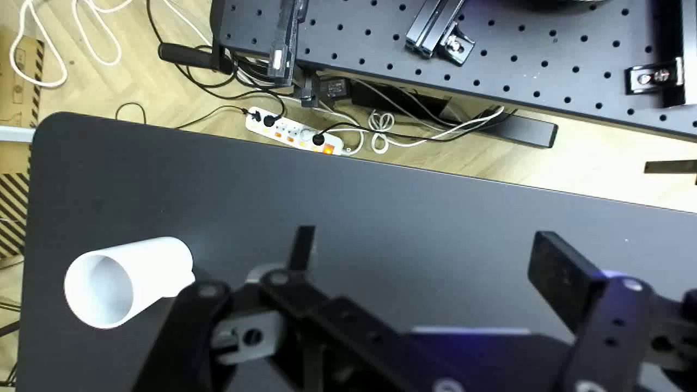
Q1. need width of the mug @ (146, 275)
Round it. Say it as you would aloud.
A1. Eight centimetres

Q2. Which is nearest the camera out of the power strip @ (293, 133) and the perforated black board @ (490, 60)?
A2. The perforated black board

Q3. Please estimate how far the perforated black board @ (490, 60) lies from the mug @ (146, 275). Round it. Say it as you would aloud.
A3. Forty-seven centimetres

